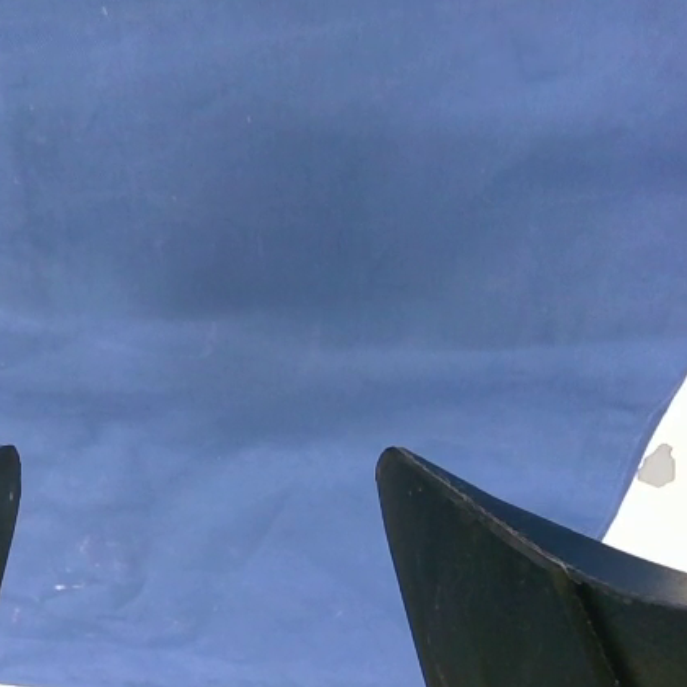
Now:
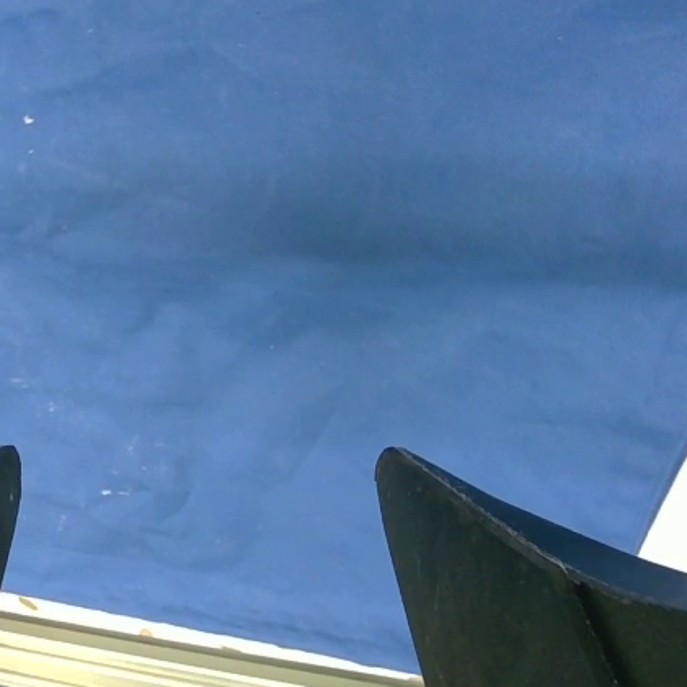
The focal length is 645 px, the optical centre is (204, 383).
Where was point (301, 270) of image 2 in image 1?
[245, 395]
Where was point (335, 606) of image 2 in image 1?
[292, 672]
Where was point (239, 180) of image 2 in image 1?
[179, 320]
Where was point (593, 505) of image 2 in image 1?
hidden
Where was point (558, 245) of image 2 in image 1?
[489, 372]
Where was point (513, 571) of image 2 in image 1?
on the gripper
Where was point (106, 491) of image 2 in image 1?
[60, 586]
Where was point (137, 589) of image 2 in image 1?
[97, 669]
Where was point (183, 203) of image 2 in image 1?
[124, 340]
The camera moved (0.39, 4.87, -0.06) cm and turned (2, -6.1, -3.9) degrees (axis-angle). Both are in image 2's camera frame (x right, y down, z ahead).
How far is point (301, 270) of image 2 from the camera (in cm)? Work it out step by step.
In image 1: (245, 395)
Lens distortion: small
Without the rotation = (245, 395) rotated by (-2, 6.1, 3.9) degrees = (313, 423)
Disparity in y = 423 - 270 = 153 px
Pixels from centre = 423 - 383 = 40 px
Depth = (focal length * move down - pixels from centre * move ahead) / disparity = (645 * 4.87 - 40 * (-0.06)) / 153 = (3141.15 - (-2.4)) / 153 = 3143.55 / 153 = 20.5 cm
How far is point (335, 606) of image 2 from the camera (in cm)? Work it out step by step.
In image 1: (292, 672)
Lens distortion: small
Without the rotation = (292, 672) rotated by (-2, 6.1, 3.9) degrees = (344, 713)
Disparity in y = 713 - 606 = 107 px
Pixels from centre = 713 - 383 = 330 px
Depth = (focal length * move down - pixels from centre * move ahead) / disparity = (645 * 4.87 - 330 * (-0.06)) / 107 = (3141.15 - (-19.8)) / 107 = 3160.95 / 107 = 29.5 cm
